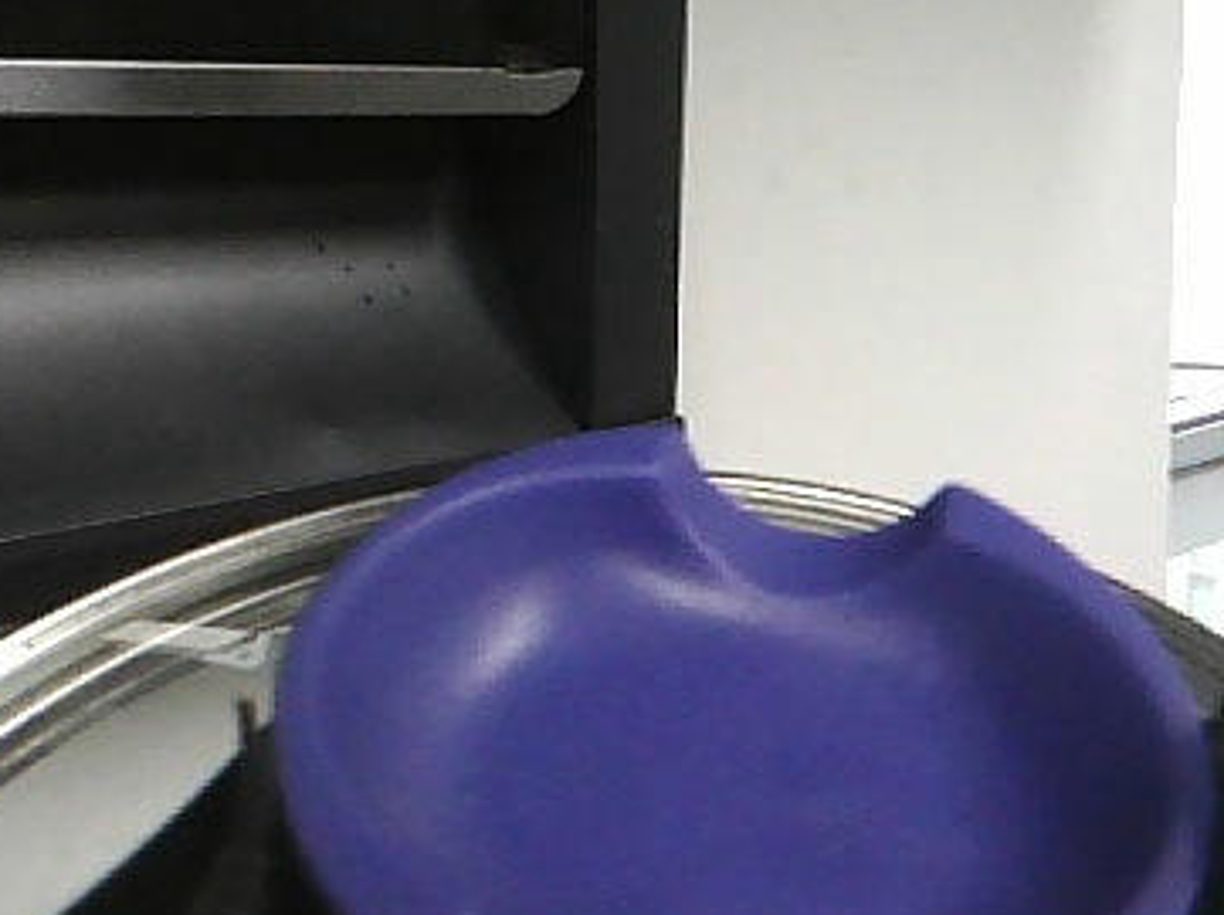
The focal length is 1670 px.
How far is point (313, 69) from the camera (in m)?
0.413
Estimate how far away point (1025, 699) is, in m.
0.118
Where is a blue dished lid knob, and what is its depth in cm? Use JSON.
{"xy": [737, 818], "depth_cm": 11.0}
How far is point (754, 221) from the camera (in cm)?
61.8
